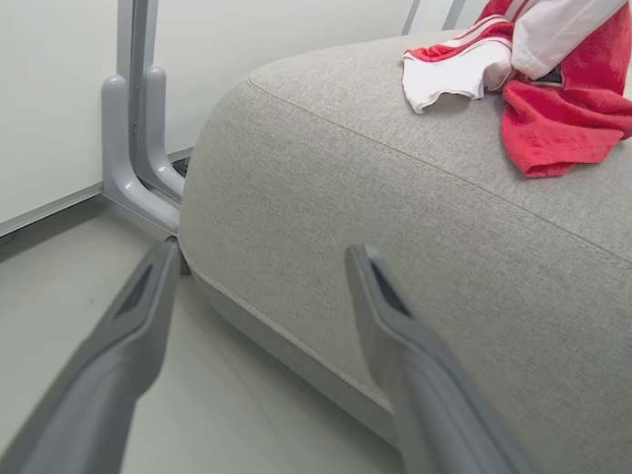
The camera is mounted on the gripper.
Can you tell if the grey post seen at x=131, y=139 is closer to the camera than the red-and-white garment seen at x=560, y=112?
No
